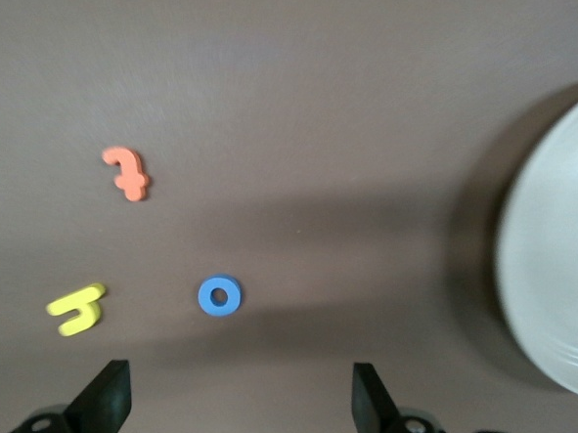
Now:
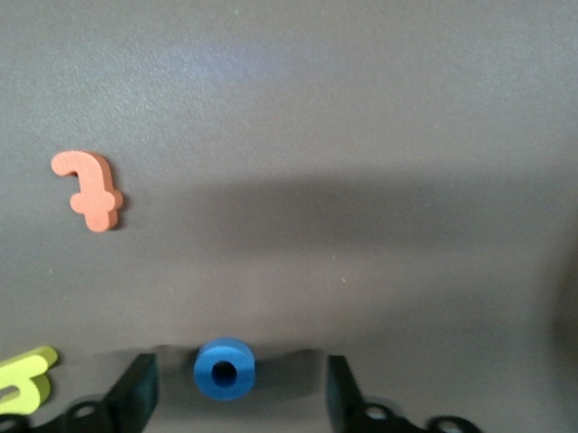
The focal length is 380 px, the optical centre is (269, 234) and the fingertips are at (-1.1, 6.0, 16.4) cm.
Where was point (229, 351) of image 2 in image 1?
[222, 281]
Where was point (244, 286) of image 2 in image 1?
[232, 237]
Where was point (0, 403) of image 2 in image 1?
[67, 321]
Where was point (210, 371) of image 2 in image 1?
[209, 295]
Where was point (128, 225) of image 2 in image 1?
[153, 197]
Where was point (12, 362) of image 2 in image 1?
[75, 292]
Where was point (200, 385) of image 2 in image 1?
[202, 305]
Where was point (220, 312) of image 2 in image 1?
[215, 255]
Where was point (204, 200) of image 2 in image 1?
[203, 179]
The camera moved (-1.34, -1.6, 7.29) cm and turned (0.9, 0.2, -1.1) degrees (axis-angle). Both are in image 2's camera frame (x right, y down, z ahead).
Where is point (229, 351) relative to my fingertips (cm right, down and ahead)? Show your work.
Same point in image 1: (222, 281)
Lens distortion: small
Corrected for the turn = (222, 281) rotated by (-0.9, -0.2, 1.1) degrees = (220, 286)
Parallax in y = 286 − 351 = -65 px
Pixels from centre = 286 − 234 = 52 px
Depth = (focal length × move down − pixels from centre × move ahead) ÷ parallax = (380 × (-1.6) − 52 × 7.29) ÷ (-65) = (-608 − 379.08) ÷ (-65) = -987.08 ÷ (-65) = 15.2 cm
Right of the camera = (x − centre x) × depth ÷ focal length = (229 − 269) × 15.2 ÷ 380 = -1.6 cm
Down from the camera = (y − centre y) × depth ÷ focal length = (351 − 234) × 15.2 ÷ 380 = 4.7 cm
From the fingertips = (right, down, depth) − fingertips = (-1.6, 4.7, 15.2) − (-1.1, 6.0, 16.4) = (-0.5, -1.3, -1.2) cm
If I closed now, would that point be between the fingertips? maybe
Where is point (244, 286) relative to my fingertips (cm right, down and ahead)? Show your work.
Same point in image 1: (232, 237)
Lens distortion: small
Corrected for the turn = (232, 237) rotated by (-0.9, -0.2, 1.1) degrees = (231, 242)
Parallax in y = 242 − 286 = -44 px
Pixels from centre = 242 − 234 = 8 px
Depth = (focal length × move down − pixels from centre × move ahead) ÷ parallax = (380 × (-1.6) − 8 × 7.29) ÷ (-44) = (-608 − 58.32) ÷ (-44) = -666.32 ÷ (-44) = 15.1 cm
Right of the camera = (x − centre x) × depth ÷ focal length = (244 − 269) × 15.1 ÷ 380 = -1.0 cm
Down from the camera = (y − centre y) × depth ÷ focal length = (286 − 234) × 15.1 ÷ 380 = 2.1 cm
From the fingertips = (right, down, depth) − fingertips = (-1.0, 2.1, 15.1) − (-1.1, 6.0, 16.4) = (0.1, -3.9, -1.3) cm
If I closed now, would that point be between the fingertips? no
